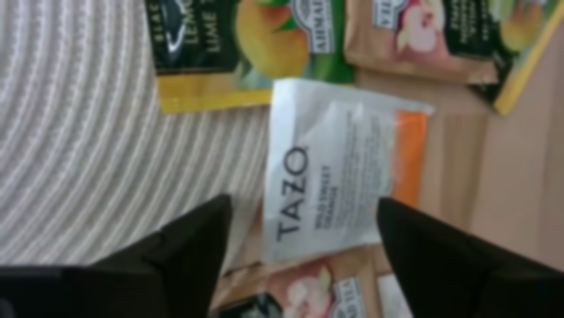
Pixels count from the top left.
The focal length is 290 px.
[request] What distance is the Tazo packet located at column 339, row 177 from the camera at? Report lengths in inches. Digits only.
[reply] 4
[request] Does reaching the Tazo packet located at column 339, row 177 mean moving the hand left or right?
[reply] right
